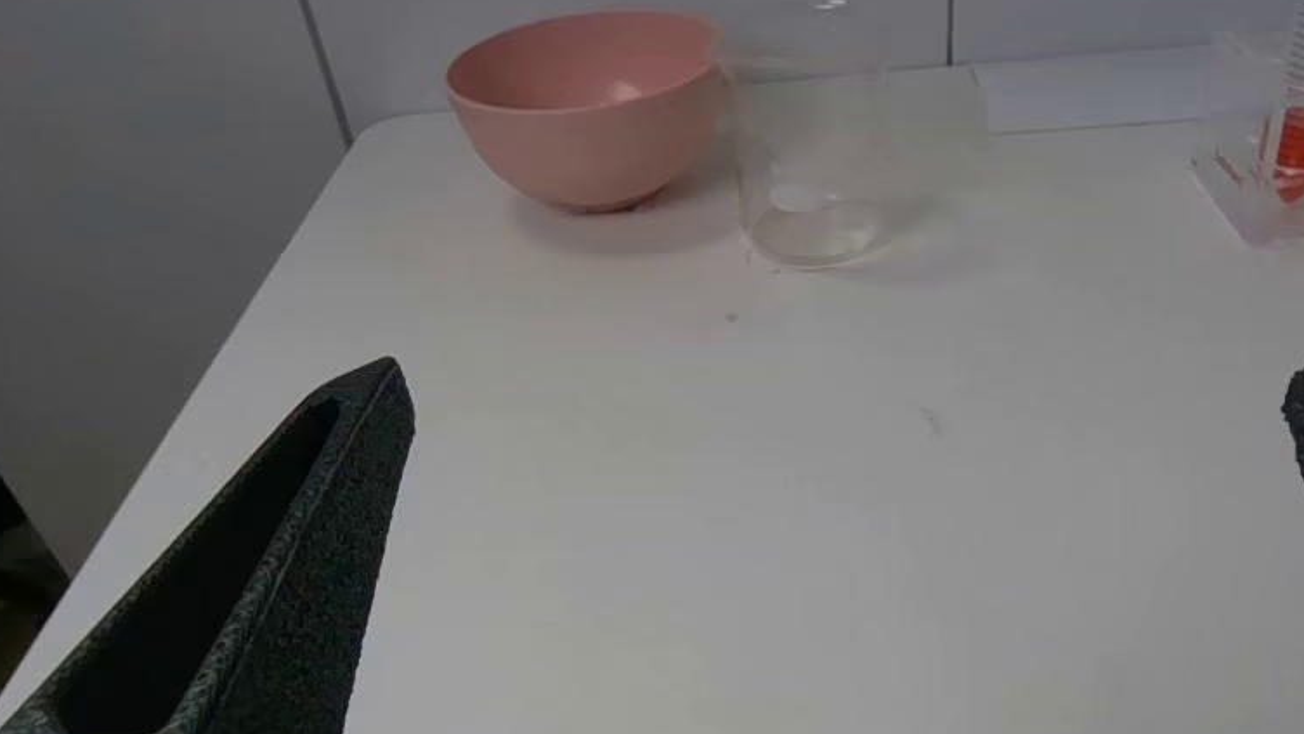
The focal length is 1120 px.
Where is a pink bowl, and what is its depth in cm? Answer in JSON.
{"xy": [576, 136], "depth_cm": 53.7}
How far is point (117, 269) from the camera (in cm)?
83.4
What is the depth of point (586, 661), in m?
0.362
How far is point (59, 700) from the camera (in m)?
0.075
